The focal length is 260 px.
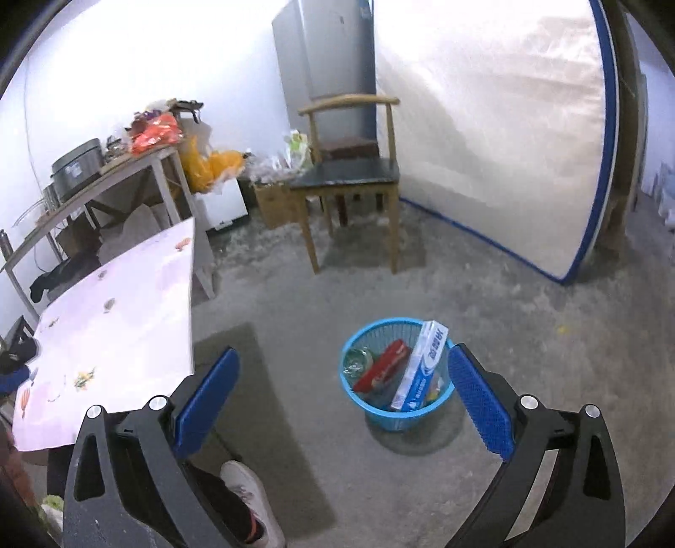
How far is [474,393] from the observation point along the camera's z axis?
0.079m

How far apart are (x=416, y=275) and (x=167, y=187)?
1028 mm

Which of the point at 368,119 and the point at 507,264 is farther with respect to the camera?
the point at 368,119

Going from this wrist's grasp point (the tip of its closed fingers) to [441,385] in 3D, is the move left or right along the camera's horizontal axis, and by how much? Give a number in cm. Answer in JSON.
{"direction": "right", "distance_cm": 18.9}

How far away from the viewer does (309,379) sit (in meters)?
0.700

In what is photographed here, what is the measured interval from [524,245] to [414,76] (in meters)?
1.054

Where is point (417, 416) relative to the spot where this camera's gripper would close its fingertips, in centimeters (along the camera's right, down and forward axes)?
(11.9, 19.5, 24.6)

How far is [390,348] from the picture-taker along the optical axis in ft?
1.571

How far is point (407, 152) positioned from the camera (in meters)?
1.387

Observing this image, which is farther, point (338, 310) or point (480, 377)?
point (338, 310)

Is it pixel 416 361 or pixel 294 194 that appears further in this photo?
pixel 294 194

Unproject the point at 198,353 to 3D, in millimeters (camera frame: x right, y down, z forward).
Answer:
(-536, 277, 811)

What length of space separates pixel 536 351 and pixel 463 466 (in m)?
0.424

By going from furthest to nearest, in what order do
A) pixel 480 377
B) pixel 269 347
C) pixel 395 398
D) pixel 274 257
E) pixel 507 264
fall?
pixel 274 257
pixel 507 264
pixel 269 347
pixel 395 398
pixel 480 377

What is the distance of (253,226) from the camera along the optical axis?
162.3 centimetres

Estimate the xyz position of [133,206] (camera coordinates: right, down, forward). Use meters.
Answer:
(-1.528, -0.514, 1.356)

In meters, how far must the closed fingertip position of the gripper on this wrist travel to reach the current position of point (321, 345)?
0.697

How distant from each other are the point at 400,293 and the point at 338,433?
543mm

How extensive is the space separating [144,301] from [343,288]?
2.524ft

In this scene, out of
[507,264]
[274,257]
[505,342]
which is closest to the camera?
[505,342]

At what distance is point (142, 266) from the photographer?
38.0cm

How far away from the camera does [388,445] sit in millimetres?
515

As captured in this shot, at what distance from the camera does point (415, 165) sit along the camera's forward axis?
137.6 centimetres

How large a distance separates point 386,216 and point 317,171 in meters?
0.620

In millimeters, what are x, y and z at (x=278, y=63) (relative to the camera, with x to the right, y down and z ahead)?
(-556, -1794, 1565)

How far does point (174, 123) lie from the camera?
30.71 inches

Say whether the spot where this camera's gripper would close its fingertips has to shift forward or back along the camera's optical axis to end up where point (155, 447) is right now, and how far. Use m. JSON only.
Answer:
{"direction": "back", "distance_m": 0.087}
